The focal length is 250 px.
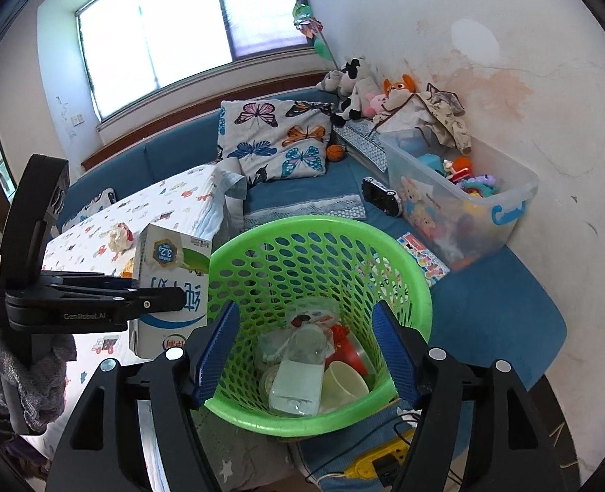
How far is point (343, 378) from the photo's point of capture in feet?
0.922

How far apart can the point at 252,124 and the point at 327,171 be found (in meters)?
0.445

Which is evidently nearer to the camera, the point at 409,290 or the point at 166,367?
the point at 166,367

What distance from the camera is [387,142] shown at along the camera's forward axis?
63.2 cm

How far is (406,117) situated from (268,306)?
31.46 inches

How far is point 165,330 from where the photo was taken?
0.160 m

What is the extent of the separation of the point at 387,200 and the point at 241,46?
1821mm

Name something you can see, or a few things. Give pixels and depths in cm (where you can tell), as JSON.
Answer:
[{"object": "black toy car", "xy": [382, 195], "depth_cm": 76.0}, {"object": "clear toy bin", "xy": [470, 207]}, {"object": "carton", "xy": [193, 300], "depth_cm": 18.5}, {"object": "butterfly pillow", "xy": [279, 138], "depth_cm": 111.7}, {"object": "clear plastic bottle", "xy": [299, 378]}, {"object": "yellow power strip", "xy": [363, 468]}]

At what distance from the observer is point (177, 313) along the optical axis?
0.170m

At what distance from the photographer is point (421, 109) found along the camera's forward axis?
2.246ft

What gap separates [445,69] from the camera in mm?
575

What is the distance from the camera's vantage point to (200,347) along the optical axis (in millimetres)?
77

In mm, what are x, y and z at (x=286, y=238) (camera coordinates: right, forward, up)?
(-23, 348, 11)

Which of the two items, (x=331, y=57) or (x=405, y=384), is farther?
(x=331, y=57)

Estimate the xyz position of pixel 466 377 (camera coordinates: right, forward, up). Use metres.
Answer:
(0.056, 0.061, -0.045)

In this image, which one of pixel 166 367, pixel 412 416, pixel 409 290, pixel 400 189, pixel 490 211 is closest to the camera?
pixel 166 367

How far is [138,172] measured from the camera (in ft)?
3.878

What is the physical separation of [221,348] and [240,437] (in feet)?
0.812
